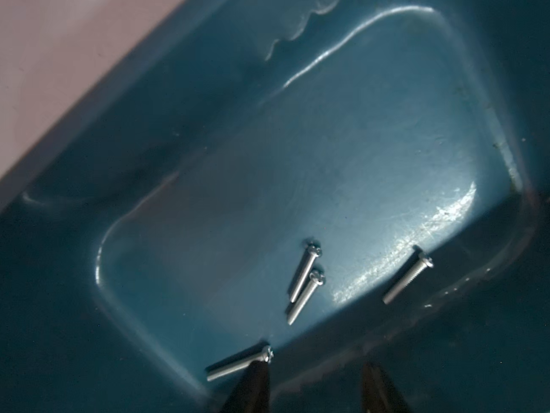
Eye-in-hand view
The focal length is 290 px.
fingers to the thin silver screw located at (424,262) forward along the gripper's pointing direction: 64mm
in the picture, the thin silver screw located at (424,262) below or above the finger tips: above
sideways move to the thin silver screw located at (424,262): 59mm right
